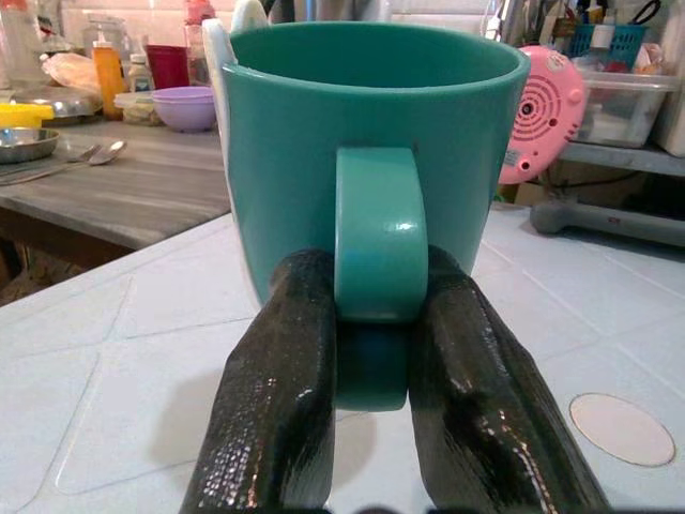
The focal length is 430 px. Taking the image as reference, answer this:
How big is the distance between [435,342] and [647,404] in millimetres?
246

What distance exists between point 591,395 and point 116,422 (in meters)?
0.25

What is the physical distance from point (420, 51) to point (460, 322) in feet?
0.38

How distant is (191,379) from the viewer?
23.9 cm

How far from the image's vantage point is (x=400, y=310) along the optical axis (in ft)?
0.23

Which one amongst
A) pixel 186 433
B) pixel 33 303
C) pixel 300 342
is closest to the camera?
pixel 300 342

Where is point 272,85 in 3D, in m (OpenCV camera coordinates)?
(-0.013, -0.031, 0.083)

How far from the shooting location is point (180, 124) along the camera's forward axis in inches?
34.45

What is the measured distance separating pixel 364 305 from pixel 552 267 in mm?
377

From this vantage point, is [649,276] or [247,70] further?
[649,276]

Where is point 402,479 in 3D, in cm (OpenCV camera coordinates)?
(2.7, 10.1, 19.1)

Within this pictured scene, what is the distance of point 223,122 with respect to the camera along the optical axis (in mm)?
102

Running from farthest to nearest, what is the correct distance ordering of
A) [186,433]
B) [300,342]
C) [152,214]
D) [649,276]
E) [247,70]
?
[152,214]
[649,276]
[186,433]
[247,70]
[300,342]

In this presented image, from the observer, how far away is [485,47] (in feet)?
0.43

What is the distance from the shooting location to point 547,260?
0.41 m

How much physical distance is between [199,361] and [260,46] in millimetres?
182

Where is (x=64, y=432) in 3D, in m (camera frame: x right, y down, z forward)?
(-0.130, 0.085, 0.203)

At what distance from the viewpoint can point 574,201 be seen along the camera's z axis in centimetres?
44.8

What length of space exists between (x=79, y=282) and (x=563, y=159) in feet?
1.72

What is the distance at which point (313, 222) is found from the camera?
96mm

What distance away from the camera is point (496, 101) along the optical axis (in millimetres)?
91

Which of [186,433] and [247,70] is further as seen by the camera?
[186,433]

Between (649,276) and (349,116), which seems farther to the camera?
(649,276)
